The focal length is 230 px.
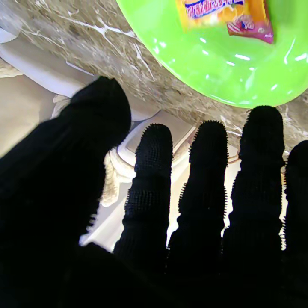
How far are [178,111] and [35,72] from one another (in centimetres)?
37.9

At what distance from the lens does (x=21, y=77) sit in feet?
1.938

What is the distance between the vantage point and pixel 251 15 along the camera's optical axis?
0.140m

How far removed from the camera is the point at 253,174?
97mm

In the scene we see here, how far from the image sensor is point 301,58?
12.8 cm

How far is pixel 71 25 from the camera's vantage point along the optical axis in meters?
0.389

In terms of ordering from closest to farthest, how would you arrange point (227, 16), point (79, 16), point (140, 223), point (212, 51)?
point (140, 223), point (227, 16), point (212, 51), point (79, 16)

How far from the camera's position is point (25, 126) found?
19.95 inches

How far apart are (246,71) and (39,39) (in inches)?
21.03

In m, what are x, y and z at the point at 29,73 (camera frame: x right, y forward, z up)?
(-0.294, 0.589, 0.190)

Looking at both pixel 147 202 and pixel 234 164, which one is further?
pixel 234 164

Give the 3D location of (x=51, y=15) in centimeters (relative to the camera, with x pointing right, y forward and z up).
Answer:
(-16.6, 40.3, 22.6)

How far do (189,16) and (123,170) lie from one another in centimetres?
30.0

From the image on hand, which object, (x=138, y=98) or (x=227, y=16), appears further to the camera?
(x=138, y=98)

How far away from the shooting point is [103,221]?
389 millimetres

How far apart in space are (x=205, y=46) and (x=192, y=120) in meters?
0.228

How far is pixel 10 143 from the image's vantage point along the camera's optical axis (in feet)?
1.583
